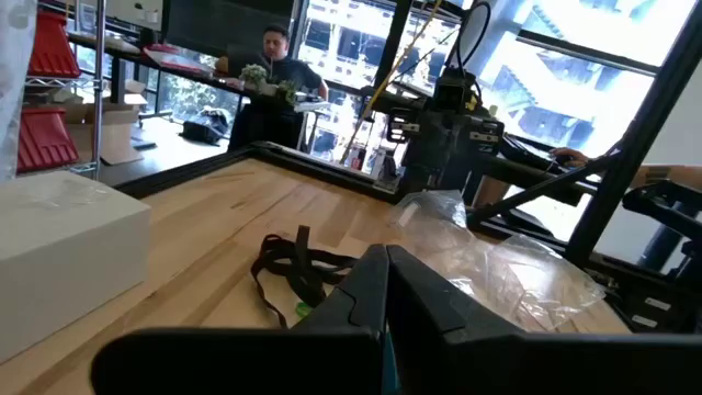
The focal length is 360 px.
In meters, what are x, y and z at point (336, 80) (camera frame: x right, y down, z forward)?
(-0.161, -1.055, 3.116)

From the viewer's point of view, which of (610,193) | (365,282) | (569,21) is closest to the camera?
(365,282)

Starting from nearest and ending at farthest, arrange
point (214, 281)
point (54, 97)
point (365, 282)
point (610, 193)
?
1. point (365, 282)
2. point (214, 281)
3. point (610, 193)
4. point (54, 97)

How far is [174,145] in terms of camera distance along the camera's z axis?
11.748ft

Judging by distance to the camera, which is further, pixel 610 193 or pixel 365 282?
pixel 610 193

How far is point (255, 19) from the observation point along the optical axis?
2.810m

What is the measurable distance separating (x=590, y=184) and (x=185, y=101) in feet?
12.927

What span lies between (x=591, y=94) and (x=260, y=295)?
10.794ft

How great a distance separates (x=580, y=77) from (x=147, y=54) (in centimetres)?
323.2

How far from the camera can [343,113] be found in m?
3.121

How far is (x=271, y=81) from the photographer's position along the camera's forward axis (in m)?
2.370

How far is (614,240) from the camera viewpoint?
8.004ft

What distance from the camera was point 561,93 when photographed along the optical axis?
2.843 meters

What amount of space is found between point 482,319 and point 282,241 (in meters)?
0.406

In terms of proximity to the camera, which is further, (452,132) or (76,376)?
(452,132)

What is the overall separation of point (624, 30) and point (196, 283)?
343.3 cm

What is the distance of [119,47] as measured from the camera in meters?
2.445

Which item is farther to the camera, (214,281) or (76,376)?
(214,281)

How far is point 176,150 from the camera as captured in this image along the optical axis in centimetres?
345.9

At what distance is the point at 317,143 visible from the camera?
3240 millimetres

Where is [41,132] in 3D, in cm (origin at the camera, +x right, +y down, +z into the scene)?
(-133.4, -29.2, 149.5)

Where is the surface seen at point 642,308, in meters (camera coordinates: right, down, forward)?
(0.589, 0.221, 0.720)

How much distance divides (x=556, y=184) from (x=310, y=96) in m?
2.077
